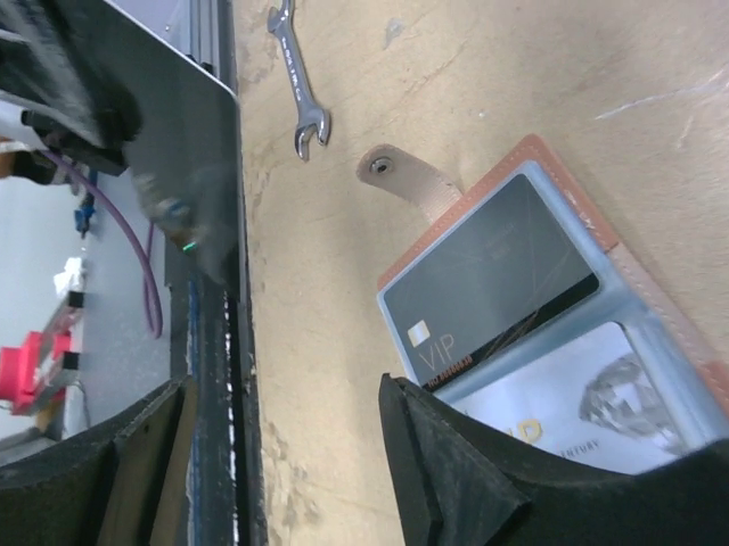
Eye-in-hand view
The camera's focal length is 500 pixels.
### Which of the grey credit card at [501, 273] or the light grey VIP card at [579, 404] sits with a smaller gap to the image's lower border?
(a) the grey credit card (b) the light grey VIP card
b

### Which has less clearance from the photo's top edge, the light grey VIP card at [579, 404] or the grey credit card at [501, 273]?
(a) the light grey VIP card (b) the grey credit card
b

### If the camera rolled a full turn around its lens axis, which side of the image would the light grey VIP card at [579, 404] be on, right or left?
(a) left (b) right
b

